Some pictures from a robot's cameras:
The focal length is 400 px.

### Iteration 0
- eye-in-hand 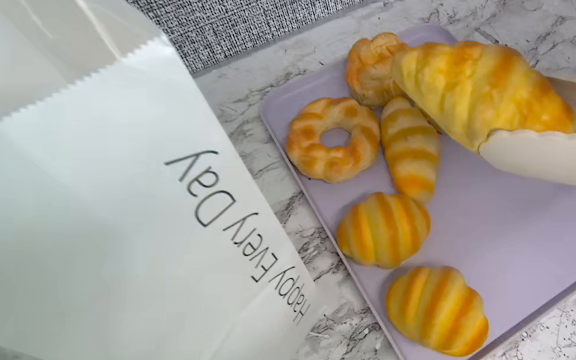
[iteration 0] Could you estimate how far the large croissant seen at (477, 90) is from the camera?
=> The large croissant seen at (477, 90) sits about 21.8cm away.
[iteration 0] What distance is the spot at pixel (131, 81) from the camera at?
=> I'd say 16.1cm.

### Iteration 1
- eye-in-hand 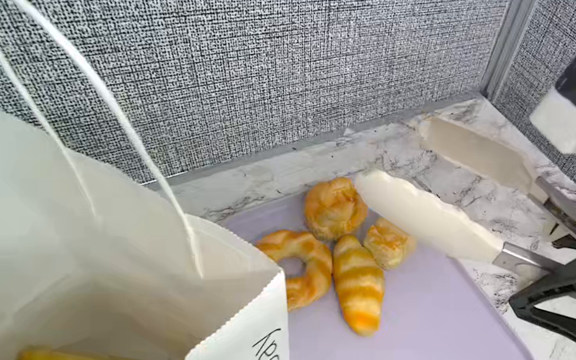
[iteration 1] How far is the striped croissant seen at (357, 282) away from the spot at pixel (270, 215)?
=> It comes to 16.6cm.
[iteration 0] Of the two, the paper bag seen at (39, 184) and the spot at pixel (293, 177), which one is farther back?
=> Probably the spot at pixel (293, 177).

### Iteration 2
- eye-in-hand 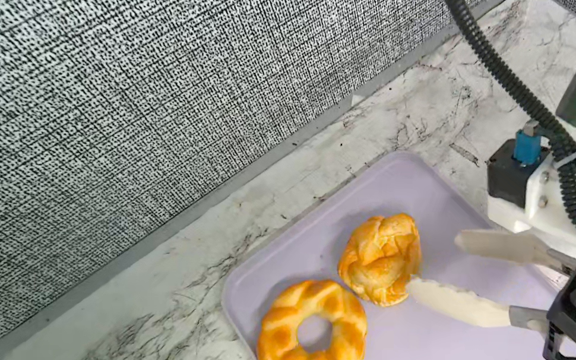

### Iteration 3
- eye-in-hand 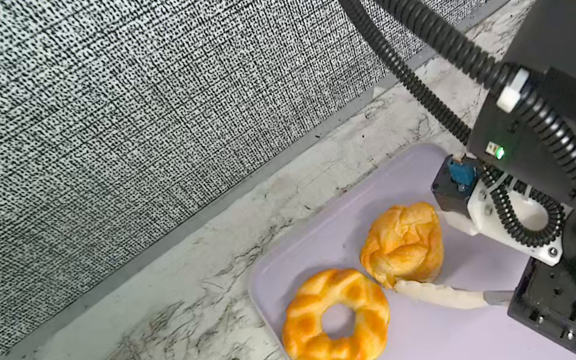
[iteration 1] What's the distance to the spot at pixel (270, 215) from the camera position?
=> I'd say 58.2cm.
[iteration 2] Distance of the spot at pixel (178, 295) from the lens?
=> Maybe 46.4cm.

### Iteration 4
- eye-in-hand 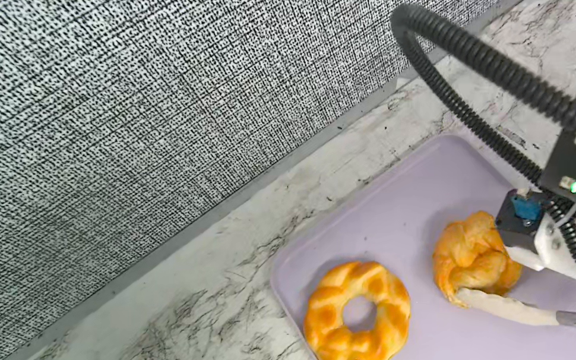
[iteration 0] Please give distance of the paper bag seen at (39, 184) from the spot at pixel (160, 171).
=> My estimate is 3.7cm.

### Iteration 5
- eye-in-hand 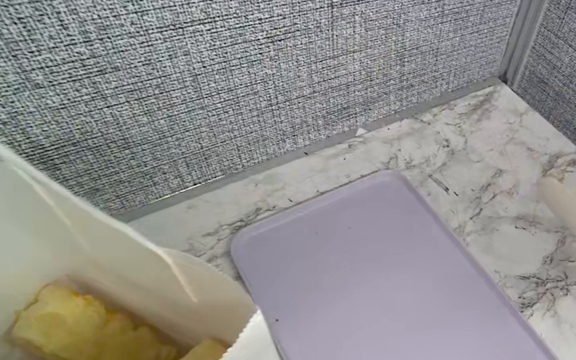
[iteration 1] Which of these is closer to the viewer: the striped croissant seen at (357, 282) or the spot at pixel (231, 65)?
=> It looks like the striped croissant seen at (357, 282) is nearer.
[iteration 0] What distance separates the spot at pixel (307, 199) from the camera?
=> 43.0cm, roughly.
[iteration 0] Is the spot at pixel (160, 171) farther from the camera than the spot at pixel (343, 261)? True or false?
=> False
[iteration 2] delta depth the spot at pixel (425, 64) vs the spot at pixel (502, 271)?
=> The gap is 18.3cm.
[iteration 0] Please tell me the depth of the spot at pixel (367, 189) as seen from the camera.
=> Looks like 42.8cm.
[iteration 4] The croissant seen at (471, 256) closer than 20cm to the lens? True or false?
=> False
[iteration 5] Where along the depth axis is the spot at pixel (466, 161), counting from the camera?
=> 61.6cm, roughly.
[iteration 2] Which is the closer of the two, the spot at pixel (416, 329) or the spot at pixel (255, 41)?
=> The spot at pixel (416, 329).
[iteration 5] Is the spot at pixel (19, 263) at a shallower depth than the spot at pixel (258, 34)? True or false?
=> True
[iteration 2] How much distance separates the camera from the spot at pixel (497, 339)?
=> 33.2cm.
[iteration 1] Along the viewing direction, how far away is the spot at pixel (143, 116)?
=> The depth is 60.3cm.
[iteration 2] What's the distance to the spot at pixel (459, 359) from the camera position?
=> It's about 33.4cm away.
